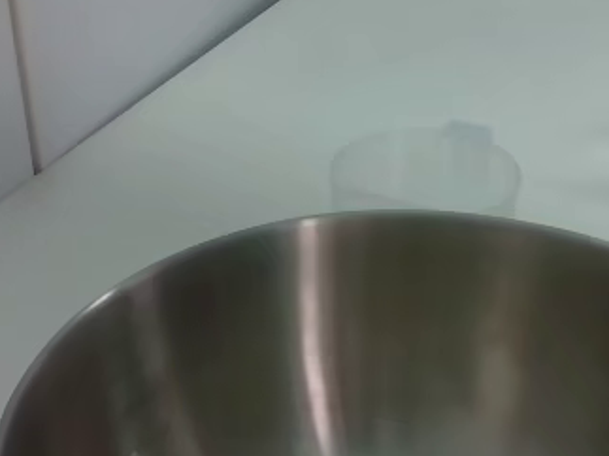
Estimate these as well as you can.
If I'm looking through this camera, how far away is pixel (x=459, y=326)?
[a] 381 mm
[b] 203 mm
a
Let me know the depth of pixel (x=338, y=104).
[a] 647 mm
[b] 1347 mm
a
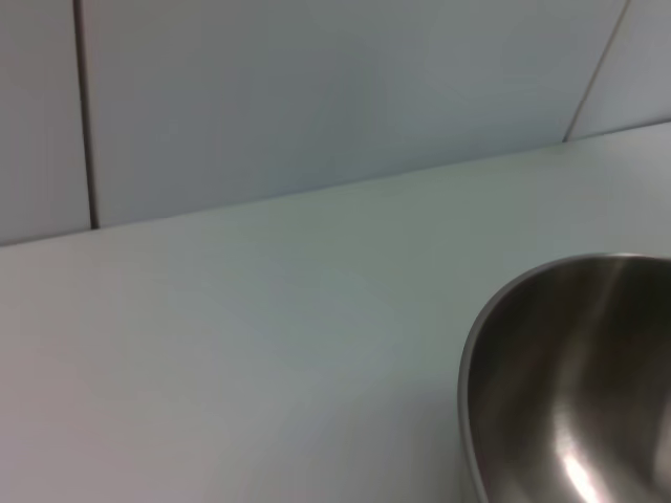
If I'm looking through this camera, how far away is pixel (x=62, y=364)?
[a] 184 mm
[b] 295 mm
b
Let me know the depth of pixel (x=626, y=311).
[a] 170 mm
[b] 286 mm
b
